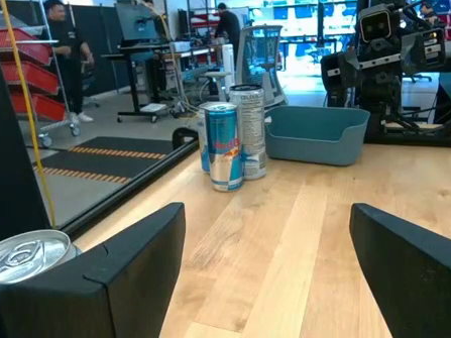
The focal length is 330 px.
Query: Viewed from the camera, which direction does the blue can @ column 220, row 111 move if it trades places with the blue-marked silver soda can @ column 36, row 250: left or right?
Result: left
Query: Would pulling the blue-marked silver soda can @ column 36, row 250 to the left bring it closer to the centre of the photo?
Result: no
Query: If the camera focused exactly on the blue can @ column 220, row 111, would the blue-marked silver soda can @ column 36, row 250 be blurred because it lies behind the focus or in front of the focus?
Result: in front of the focus
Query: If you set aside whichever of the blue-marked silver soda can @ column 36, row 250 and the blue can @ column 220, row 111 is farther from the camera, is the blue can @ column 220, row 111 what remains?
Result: no
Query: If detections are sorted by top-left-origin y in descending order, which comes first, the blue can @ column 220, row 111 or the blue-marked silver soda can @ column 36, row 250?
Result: the blue-marked silver soda can
